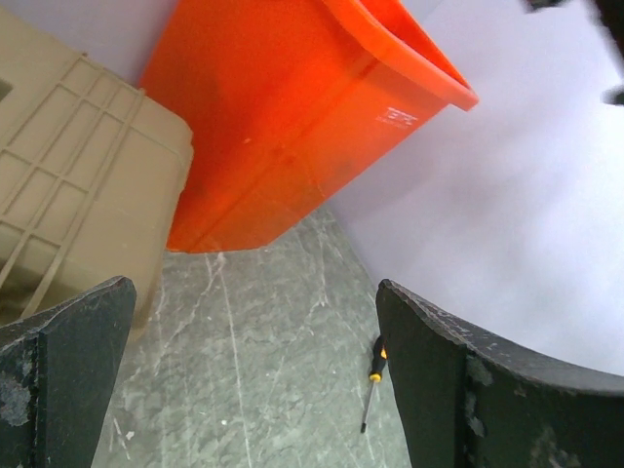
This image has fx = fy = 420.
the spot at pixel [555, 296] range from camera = 76 centimeters.
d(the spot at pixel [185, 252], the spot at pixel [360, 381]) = 34 centimeters.
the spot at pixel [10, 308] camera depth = 21 centimeters.
